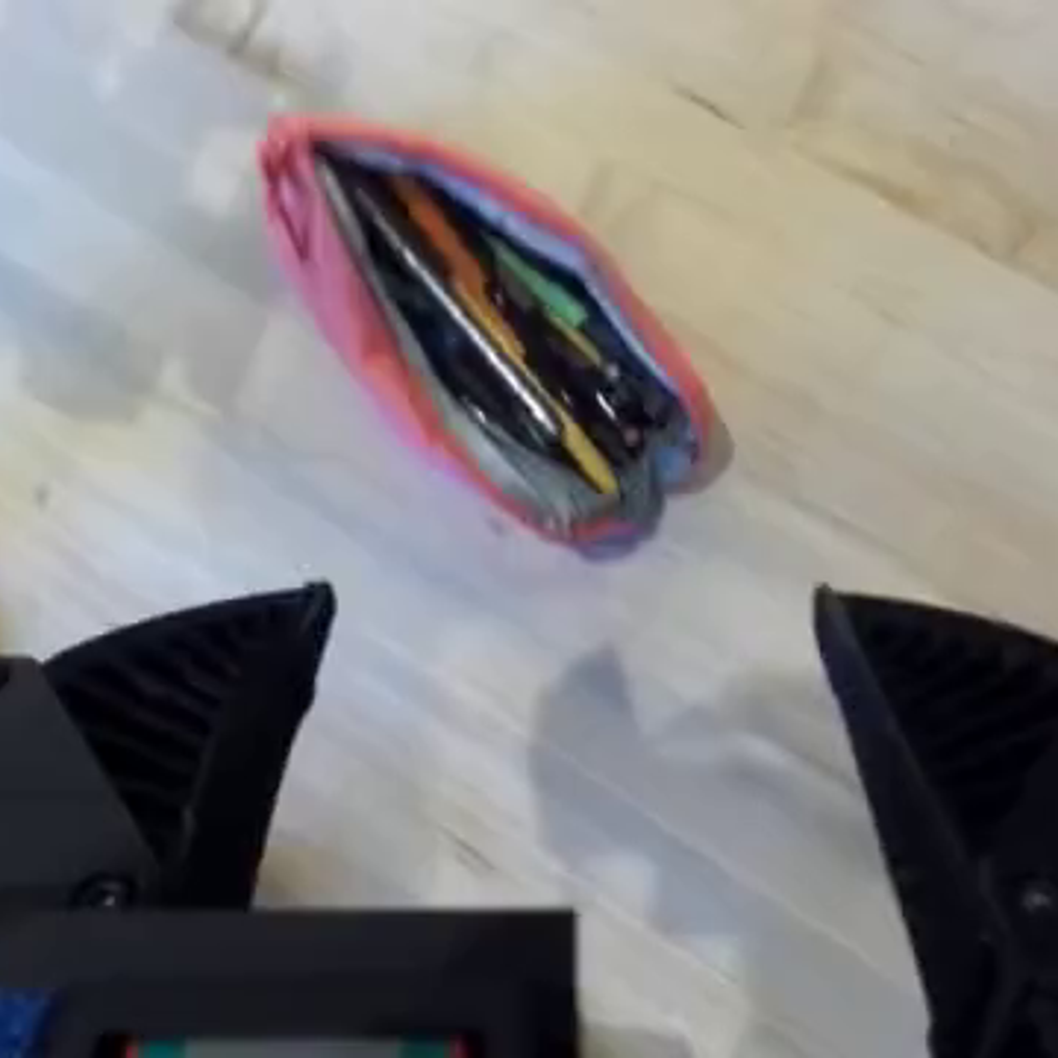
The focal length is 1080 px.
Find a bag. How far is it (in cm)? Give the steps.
Pixel: (521, 365)
Edge pixels: (295, 118), (660, 513)
Span in pixels = √((660 - 295)² + (513 - 118)²) = 538 px
True span ≈ 21.2 cm
Distance = focal length × true span / span in pixels = 1080 × 21.2 / 538 = 42.6 cm
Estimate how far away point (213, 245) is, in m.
0.507
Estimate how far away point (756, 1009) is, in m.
0.442
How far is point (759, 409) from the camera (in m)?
0.468
